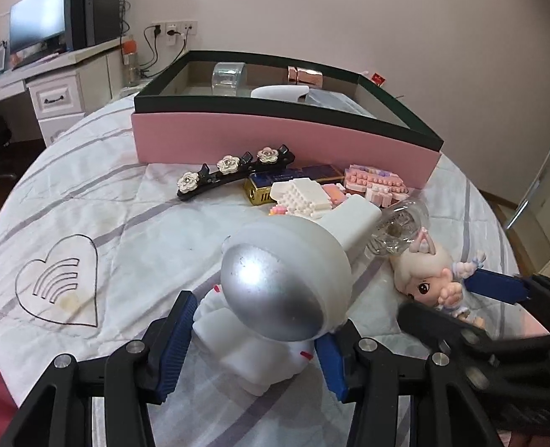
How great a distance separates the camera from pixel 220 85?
24.2 centimetres

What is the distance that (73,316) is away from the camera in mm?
93

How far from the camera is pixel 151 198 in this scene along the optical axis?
0.162 m

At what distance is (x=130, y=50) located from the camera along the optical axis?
3.028 feet

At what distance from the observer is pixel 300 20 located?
101.9 centimetres

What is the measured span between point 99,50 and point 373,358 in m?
1.272

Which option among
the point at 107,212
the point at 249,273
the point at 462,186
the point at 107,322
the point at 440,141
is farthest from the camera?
the point at 462,186

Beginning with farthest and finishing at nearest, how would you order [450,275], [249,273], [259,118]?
1. [259,118]
2. [450,275]
3. [249,273]

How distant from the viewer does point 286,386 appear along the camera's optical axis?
0.317 ft

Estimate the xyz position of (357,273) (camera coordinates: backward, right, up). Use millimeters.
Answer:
(-150, 51, -30)

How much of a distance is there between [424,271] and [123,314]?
0.517 feet

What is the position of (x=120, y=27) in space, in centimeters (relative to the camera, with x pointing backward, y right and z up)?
(-85.2, -75.2, 102.0)

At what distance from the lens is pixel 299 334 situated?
2.89 inches

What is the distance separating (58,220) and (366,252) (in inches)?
8.29

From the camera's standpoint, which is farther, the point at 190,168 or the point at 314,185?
the point at 190,168

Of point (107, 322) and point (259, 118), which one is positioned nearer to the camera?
point (107, 322)

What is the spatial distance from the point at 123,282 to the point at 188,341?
0.052 meters

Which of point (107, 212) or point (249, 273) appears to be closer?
point (249, 273)

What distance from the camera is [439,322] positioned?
0.313 feet

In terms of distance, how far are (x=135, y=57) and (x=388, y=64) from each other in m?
1.385

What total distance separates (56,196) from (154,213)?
0.293ft

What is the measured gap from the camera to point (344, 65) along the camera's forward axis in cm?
121.0

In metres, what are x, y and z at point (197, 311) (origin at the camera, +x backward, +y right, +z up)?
(-0.103, -0.033, -0.038)
